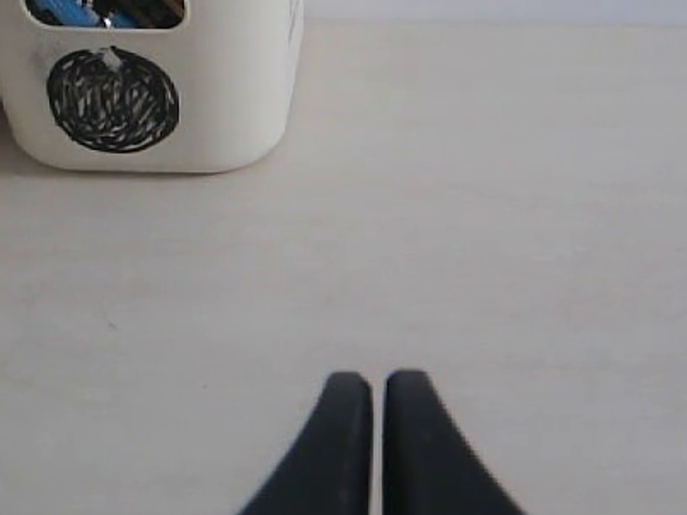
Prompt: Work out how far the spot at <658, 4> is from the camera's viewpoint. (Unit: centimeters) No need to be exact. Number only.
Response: 64

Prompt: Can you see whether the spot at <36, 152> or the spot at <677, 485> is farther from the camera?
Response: spot at <36, 152>

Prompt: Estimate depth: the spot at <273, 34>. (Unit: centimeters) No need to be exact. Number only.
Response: 45

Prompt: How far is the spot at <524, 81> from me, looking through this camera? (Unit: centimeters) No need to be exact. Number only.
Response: 58

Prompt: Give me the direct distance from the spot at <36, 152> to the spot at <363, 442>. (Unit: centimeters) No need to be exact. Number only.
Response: 43

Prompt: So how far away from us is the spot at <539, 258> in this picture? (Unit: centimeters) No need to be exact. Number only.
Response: 43

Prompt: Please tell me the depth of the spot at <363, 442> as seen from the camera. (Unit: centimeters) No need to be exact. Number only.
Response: 10

